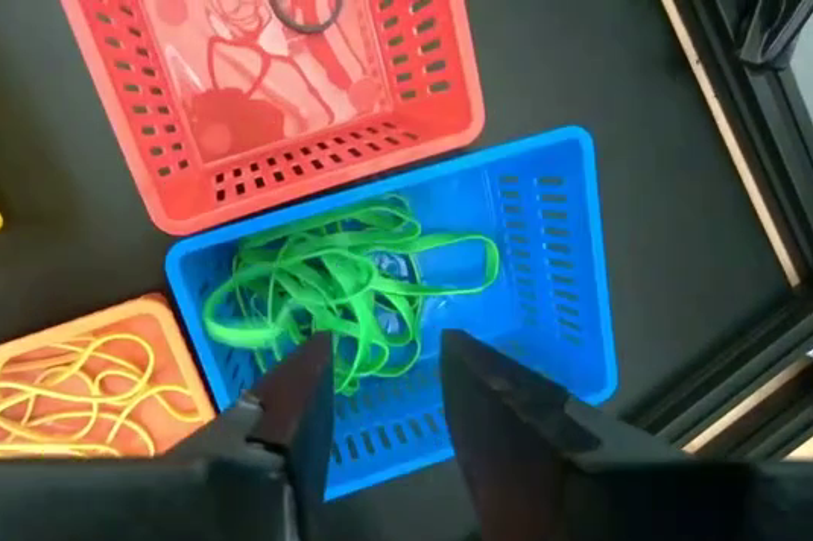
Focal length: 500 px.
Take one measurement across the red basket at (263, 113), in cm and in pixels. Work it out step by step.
Actual size ~ 11.8 cm
Edges: (108, 117), (484, 117)
Apparent size = 484 - 108 = 376 px
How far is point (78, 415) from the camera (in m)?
0.22
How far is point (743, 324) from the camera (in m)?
0.28
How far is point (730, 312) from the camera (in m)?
0.27
